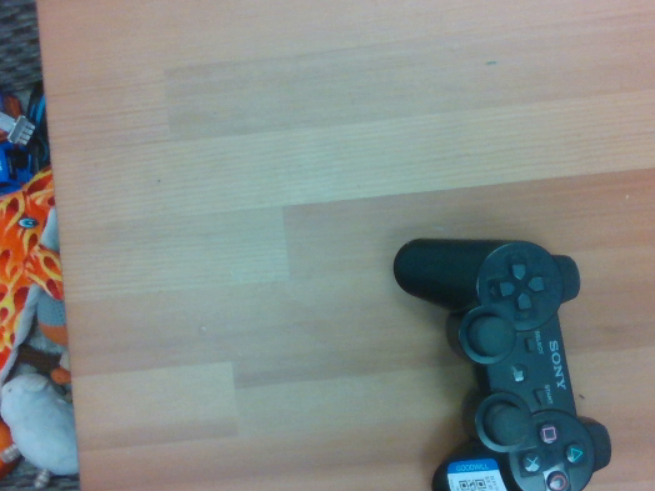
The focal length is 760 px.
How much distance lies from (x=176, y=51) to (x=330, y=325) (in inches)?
7.19

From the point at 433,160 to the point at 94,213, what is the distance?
7.81 inches

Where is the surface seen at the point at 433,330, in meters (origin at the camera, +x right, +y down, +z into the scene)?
(0.060, 0.049, 0.432)

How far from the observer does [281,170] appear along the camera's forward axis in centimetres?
43.8

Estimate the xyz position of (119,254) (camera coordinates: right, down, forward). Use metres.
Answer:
(-0.121, 0.005, 0.442)

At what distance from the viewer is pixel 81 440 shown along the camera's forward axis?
442 millimetres

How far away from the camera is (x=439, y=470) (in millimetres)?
392

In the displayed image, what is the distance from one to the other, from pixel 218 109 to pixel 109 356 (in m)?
0.156

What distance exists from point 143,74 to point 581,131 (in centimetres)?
25.4

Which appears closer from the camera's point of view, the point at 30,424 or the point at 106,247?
the point at 106,247

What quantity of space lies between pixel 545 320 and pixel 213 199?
0.644ft

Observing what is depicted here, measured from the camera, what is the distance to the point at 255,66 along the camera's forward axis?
0.441 meters

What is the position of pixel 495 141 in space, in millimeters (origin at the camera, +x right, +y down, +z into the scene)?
(96, -59, 432)

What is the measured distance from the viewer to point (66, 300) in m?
0.445

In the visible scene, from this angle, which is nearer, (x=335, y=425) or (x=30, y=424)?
(x=335, y=425)

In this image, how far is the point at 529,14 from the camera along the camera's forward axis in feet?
1.425

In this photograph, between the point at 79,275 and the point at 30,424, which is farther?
the point at 30,424

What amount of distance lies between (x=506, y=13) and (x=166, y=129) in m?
0.207

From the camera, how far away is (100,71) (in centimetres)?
44.6

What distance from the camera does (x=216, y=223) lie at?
0.439 metres

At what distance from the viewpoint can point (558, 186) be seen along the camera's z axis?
1.410ft
